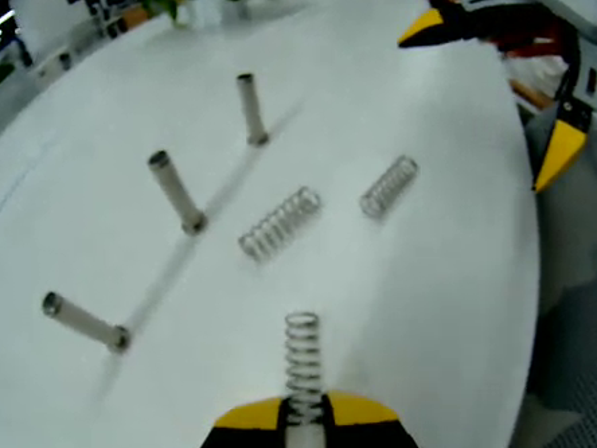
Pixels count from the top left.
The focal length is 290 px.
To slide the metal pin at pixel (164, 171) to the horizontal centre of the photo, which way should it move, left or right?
Right.
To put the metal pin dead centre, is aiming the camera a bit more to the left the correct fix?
Yes.
